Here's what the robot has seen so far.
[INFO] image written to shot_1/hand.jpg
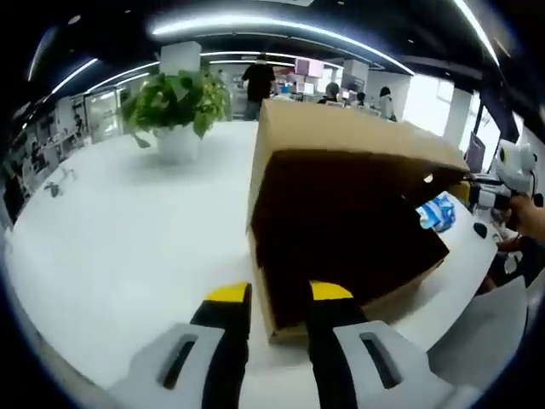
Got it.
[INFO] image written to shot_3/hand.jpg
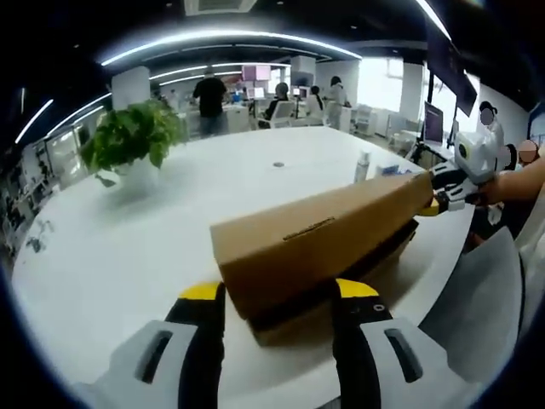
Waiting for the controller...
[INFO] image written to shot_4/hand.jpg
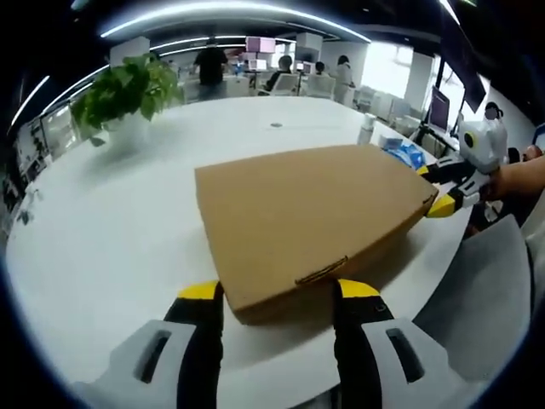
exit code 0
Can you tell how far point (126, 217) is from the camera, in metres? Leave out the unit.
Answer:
0.226
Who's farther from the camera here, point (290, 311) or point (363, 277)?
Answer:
point (363, 277)
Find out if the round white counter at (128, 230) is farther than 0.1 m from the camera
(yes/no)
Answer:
yes
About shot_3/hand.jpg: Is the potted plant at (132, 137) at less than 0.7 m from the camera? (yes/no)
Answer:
yes
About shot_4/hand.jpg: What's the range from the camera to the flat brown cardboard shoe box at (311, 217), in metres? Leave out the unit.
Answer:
0.129
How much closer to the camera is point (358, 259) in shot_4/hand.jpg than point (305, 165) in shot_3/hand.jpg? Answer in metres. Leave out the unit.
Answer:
0.506
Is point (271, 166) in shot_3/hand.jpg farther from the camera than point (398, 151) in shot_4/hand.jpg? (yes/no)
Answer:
yes
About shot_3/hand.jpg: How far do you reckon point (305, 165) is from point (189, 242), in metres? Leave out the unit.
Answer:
0.459
